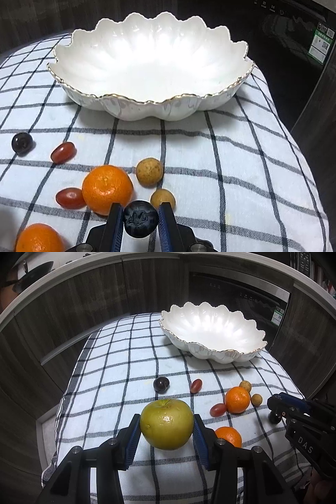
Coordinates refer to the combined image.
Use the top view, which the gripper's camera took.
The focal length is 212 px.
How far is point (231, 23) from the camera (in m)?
0.502
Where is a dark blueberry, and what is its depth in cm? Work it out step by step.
Location: (141, 219)
Edges: (140, 200), (140, 238)
Apparent size = 238 - 200 = 38 px
Real size ≈ 2.1 cm
Distance from the camera = focal length · real size / apparent size = 212 · 2.1 / 38 = 11.7 cm
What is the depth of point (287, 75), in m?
0.413
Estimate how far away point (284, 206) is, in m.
0.174
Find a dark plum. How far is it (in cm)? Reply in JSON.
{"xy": [22, 143], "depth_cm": 23.2}
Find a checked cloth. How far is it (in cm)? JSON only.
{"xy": [240, 176], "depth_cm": 20.4}
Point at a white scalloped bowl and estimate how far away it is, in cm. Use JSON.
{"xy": [154, 108], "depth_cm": 20.2}
